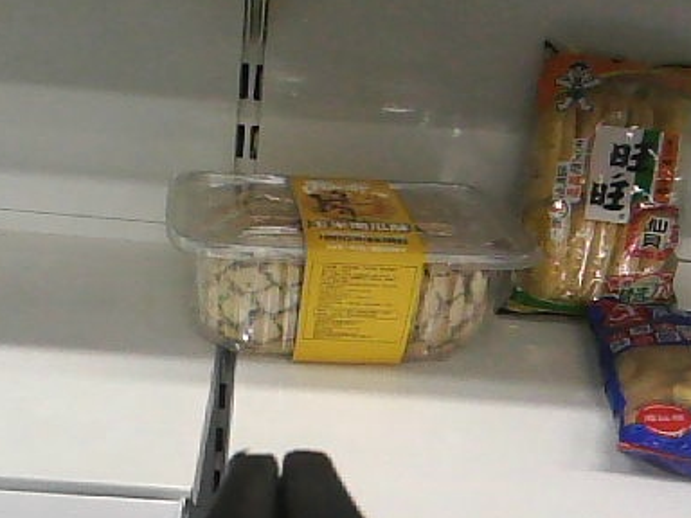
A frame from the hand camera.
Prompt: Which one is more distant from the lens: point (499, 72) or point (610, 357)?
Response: point (499, 72)

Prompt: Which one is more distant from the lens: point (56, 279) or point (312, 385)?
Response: point (56, 279)

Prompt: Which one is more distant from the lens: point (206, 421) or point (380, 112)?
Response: point (380, 112)

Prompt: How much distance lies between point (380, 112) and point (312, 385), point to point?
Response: around 10.3 inches

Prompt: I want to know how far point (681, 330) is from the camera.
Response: around 24.1 inches

